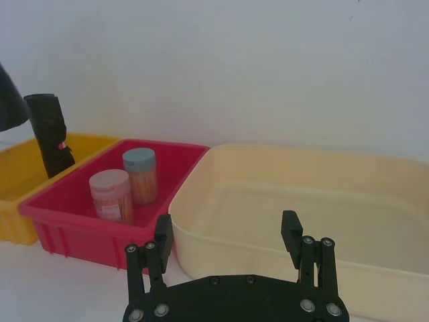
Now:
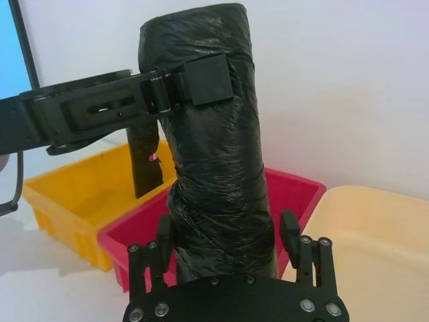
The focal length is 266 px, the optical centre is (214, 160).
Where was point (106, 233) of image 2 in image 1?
[26, 204]
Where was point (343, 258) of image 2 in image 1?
[227, 198]
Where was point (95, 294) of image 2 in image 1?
[22, 260]
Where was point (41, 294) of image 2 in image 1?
out of view
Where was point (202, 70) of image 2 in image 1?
moved
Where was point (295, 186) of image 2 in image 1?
[188, 152]
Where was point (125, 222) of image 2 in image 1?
[42, 195]
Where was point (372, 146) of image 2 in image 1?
[240, 115]
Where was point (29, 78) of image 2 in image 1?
out of view
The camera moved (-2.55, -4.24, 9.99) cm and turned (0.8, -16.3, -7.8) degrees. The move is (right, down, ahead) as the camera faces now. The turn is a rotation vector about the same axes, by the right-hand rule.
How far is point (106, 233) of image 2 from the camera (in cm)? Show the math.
Match in image 1: (26, 204)
Lens distortion: small
Without the rotation = (26, 204) rotated by (-0.8, 16.3, 7.8) degrees = (119, 184)
Parallax in y = 184 − 233 = -49 px
Pixels from centre = 184 − 160 = 24 px
Depth = (focal length × move down − pixels from centre × move ahead) ÷ parallax = (266 × (-4.24) − 24 × 9.99) ÷ (-49) = (-1127.84 − 239.76) ÷ (-49) = -1367.6 ÷ (-49) = 27.9 cm
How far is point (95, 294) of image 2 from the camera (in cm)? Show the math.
Match in image 1: (22, 260)
Lens distortion: small
Without the rotation = (22, 260) rotated by (-0.8, 16.3, 7.8) degrees = (109, 231)
Parallax in y = 231 − 294 = -63 px
Pixels from centre = 231 − 160 = 71 px
Depth = (focal length × move down − pixels from centre × move ahead) ÷ parallax = (266 × (-4.24) − 71 × 9.99) ÷ (-63) = (-1127.84 − 709.29) ÷ (-63) = -1837.13 ÷ (-63) = 29.2 cm
